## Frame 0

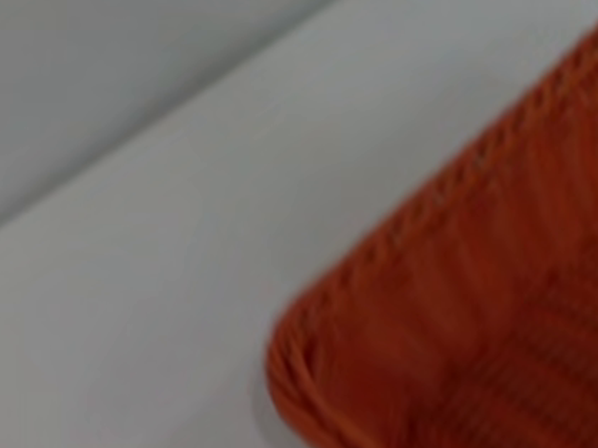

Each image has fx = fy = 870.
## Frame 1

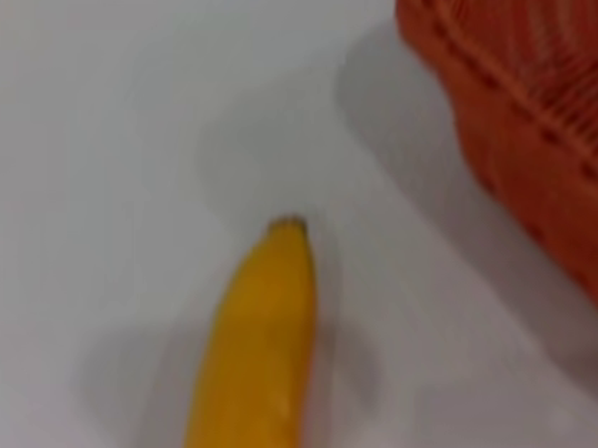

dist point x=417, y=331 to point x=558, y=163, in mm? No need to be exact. 94 millimetres
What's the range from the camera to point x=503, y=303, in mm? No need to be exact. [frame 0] 390 millimetres
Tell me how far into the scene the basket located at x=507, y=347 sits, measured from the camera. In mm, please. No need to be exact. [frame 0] 386 millimetres
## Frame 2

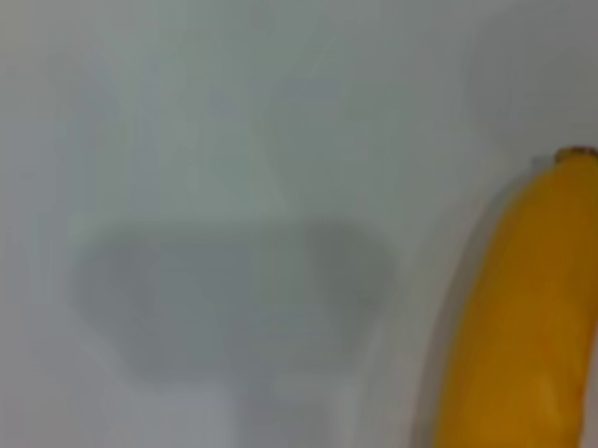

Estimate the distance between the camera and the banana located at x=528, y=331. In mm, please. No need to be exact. 245 millimetres
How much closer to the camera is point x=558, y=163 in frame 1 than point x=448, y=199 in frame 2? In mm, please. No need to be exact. 47 millimetres
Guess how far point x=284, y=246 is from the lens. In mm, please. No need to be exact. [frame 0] 428 millimetres
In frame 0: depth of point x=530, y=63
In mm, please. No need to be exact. 472 millimetres
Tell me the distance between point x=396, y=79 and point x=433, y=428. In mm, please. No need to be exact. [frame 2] 124 millimetres
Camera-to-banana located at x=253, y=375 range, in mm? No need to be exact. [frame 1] 276 millimetres
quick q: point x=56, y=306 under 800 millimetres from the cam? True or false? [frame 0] True
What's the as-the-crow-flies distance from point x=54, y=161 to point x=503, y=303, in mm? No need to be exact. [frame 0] 264 millimetres
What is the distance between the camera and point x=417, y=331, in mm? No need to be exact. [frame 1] 324 millimetres
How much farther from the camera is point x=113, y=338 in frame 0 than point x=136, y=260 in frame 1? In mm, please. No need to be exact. 74 millimetres
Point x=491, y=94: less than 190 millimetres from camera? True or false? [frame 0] False
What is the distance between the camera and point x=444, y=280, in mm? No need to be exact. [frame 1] 333 millimetres
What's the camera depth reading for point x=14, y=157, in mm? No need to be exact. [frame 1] 358 millimetres
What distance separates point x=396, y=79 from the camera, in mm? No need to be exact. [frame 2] 319 millimetres
